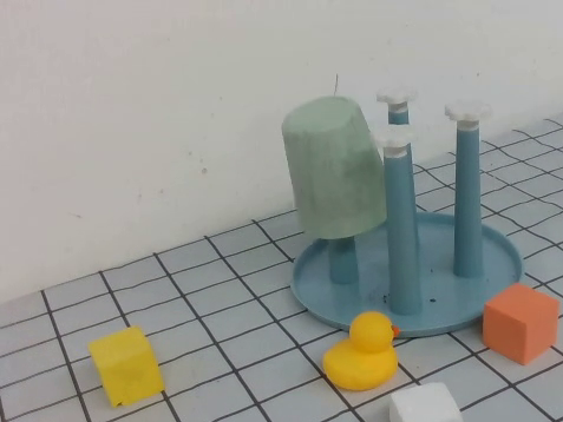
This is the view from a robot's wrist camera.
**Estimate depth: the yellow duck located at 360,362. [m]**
0.477 meters

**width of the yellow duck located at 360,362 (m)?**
0.054 meters

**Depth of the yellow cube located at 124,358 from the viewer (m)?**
0.476 meters

